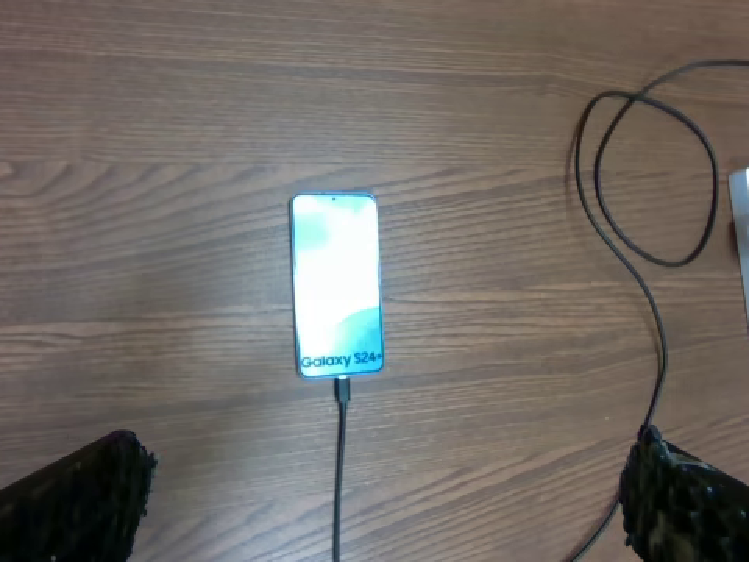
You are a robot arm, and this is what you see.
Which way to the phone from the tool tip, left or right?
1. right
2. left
2
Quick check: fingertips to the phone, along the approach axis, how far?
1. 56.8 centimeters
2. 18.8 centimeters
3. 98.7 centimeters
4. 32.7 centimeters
4
